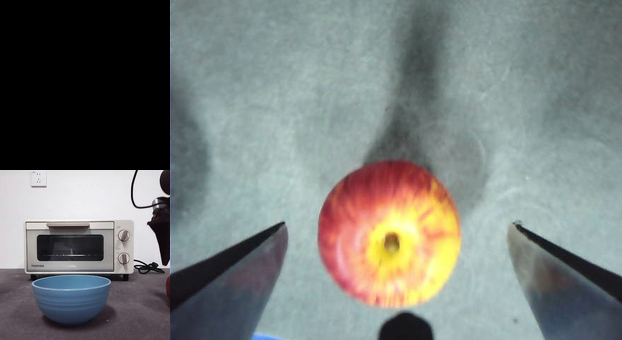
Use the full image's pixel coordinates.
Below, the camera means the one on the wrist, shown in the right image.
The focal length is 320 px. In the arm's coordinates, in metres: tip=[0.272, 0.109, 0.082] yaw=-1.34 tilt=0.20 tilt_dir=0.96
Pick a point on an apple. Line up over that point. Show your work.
Apple: at (390, 232)
Going straight down, the gripper lands at: (404, 220)
Error right in the picture ≈ -0.007 m
Error up in the picture ≈ -0.008 m
Picture right, in the arm's axes = (cos(yaw), sin(yaw)) = (cos(-1.34), sin(-1.34)) = (0.229, -0.973)
Picture up, in the arm's axes = (-sin(yaw), cos(yaw)) = (0.973, 0.229)
Move = error right × picture right + error up × picture up = -0.007 × (0.229, -0.973) + (-0.008) × (0.973, 0.229) = (-0.009, 0.005) m
Goal = tip + move = (0.272, 0.109) + (-0.009, 0.005) = (0.263, 0.114) m
Distance to move = √((-0.009)² + 0.005²) = 0.010 m
Already lined up (within 0.02 m)? 0.010 < 0.02, so yes
